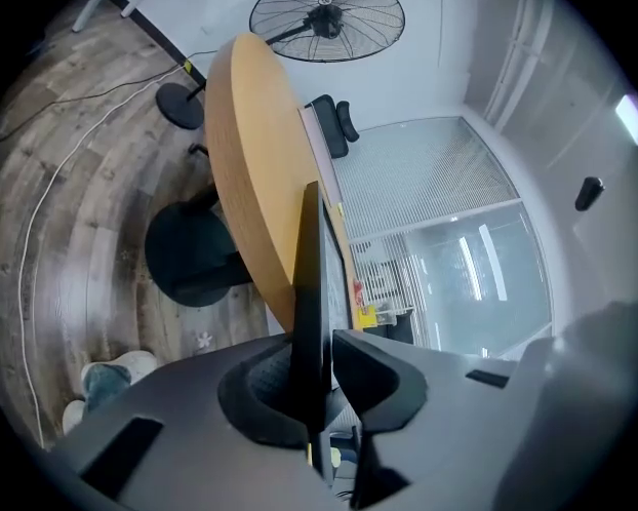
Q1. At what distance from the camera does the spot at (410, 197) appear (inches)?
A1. About 39.7 inches from the camera.

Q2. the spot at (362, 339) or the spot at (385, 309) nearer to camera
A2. The spot at (362, 339) is nearer the lens.

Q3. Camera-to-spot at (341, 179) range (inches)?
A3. 46.9 inches.

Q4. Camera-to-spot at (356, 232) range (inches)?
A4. I'd say 42.2 inches.

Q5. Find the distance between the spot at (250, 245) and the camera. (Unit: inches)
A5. About 3.1 inches.

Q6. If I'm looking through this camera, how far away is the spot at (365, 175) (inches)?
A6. 44.8 inches.

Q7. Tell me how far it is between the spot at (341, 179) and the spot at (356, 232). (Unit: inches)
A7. I'd say 19.2 inches.

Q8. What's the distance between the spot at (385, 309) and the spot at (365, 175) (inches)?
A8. roughly 41.5 inches

